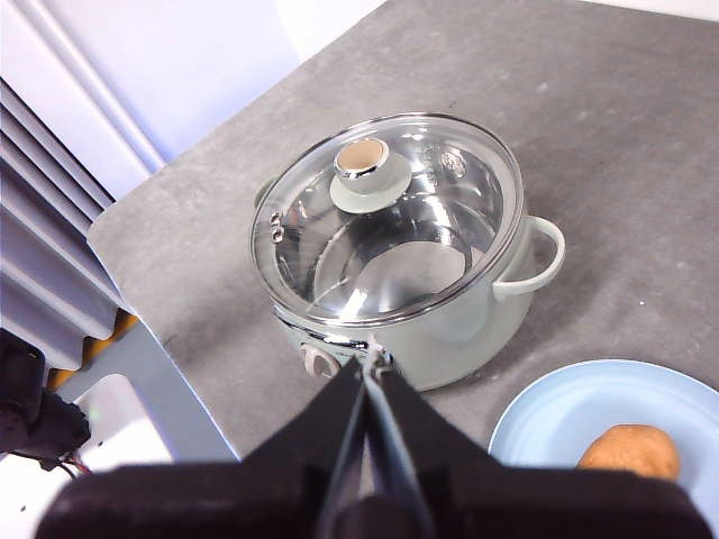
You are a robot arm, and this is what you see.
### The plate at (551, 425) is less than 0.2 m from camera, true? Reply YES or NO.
NO.

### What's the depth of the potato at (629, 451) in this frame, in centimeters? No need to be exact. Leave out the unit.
34

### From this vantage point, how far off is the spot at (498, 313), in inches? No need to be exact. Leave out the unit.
16

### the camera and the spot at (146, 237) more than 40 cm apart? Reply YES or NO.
YES.

